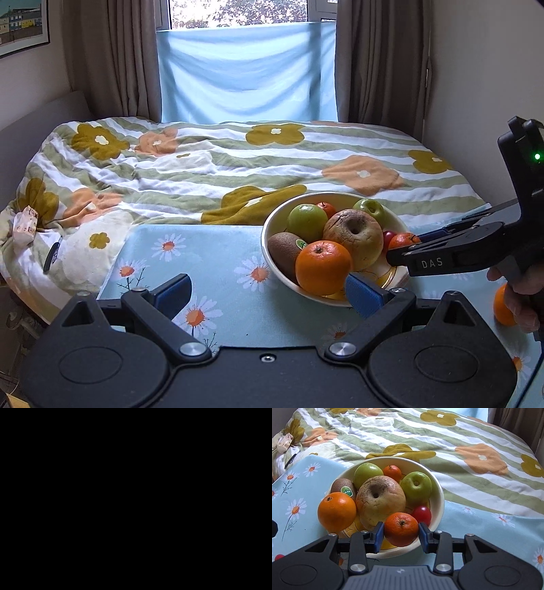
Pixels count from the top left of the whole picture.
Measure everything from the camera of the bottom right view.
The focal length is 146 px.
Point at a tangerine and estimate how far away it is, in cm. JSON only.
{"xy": [401, 529], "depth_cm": 12.4}
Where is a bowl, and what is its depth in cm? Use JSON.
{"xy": [439, 495], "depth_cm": 22.2}
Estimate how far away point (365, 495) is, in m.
0.191
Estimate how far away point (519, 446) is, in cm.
72.0
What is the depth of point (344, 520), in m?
0.172
